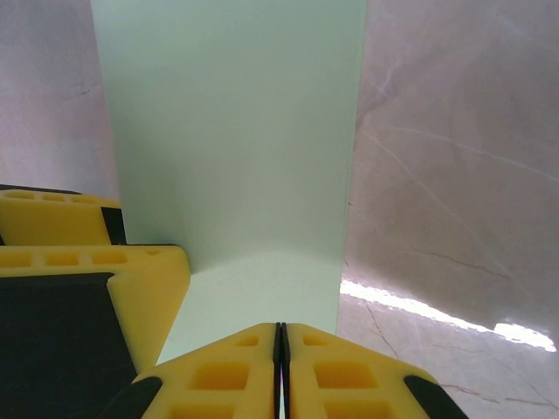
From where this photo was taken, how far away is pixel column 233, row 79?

11.1 cm

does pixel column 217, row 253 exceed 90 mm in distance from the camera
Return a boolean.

true

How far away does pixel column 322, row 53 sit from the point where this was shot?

9.6 cm

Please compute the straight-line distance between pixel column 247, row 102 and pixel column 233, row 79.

0.9 cm

